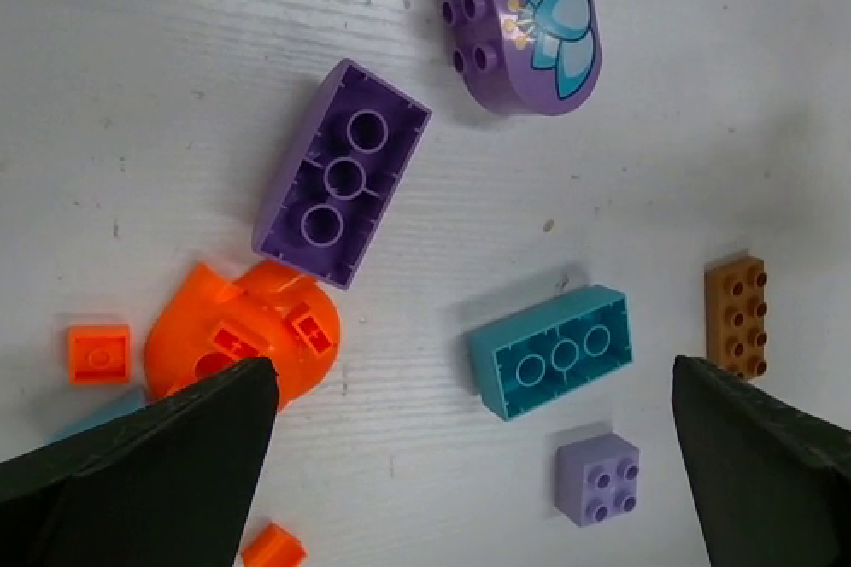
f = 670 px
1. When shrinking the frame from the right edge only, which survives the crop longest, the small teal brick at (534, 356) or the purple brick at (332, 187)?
the purple brick
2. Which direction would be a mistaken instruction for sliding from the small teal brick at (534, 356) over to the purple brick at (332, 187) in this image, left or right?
right
